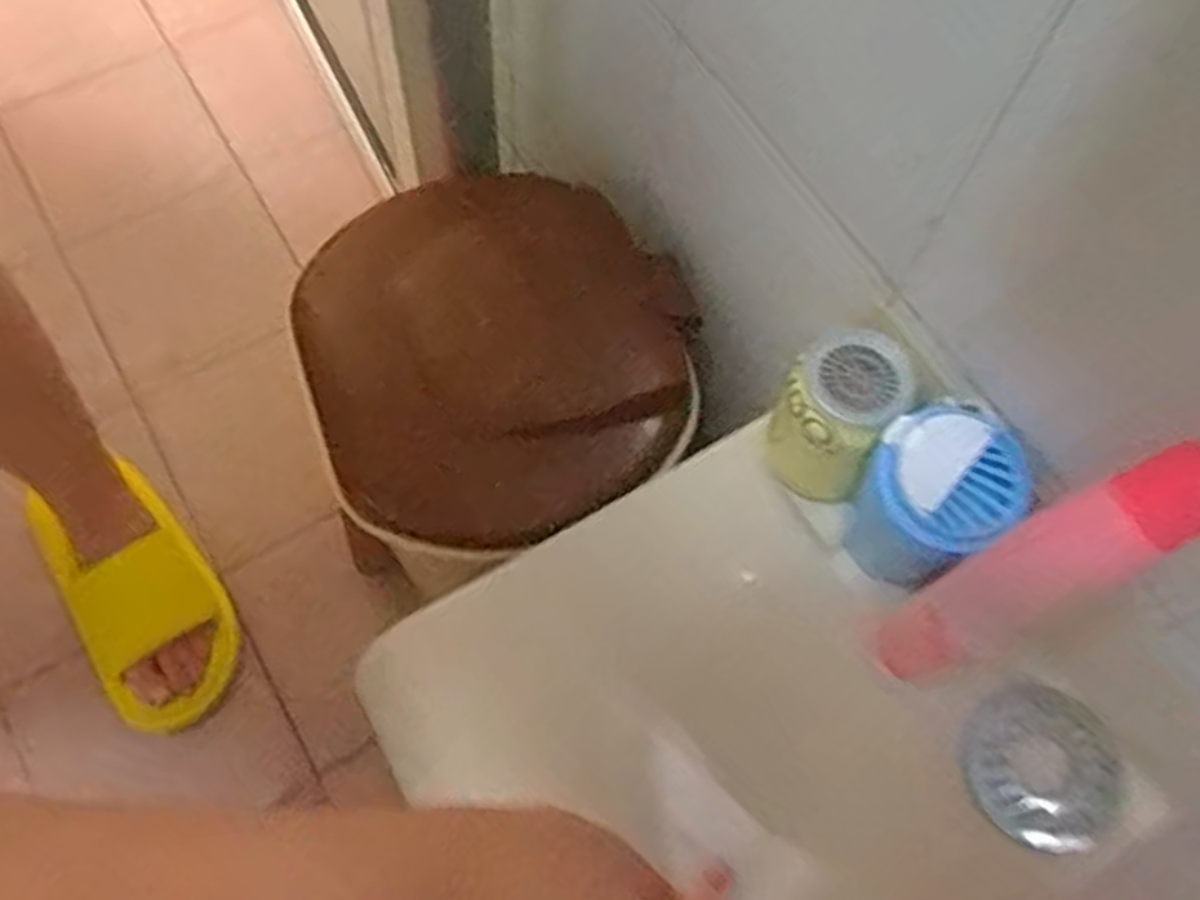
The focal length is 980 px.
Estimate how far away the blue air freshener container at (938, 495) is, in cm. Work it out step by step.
Edge pixels: (843, 551), (1015, 436)
Real span ≈ 10.8 cm
Span in pixels = √((1015 - 843)² + (551 - 436)²) = 207 px
Distance from the camera = focal length · real span / span in pixels = 980 · 10.8 / 207 = 51.1 cm
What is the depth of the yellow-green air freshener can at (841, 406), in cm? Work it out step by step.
Edge pixels: (888, 335), (784, 485)
Real span ≈ 9.9 cm
Span in pixels = √((888 - 784)² + (485 - 335)²) = 183 px
Distance from the camera = focal length · real span / span in pixels = 980 · 9.9 / 183 = 53.0 cm
